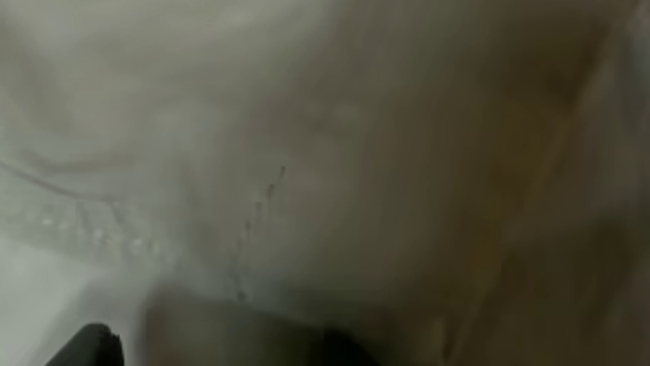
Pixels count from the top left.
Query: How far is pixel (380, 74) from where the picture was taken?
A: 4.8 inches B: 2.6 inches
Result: A: 4.8 inches
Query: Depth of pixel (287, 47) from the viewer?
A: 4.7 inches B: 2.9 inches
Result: A: 4.7 inches
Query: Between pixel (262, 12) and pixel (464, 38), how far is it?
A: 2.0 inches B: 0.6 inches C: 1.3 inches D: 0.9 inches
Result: C: 1.3 inches
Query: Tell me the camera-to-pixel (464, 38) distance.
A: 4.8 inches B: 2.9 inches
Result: A: 4.8 inches
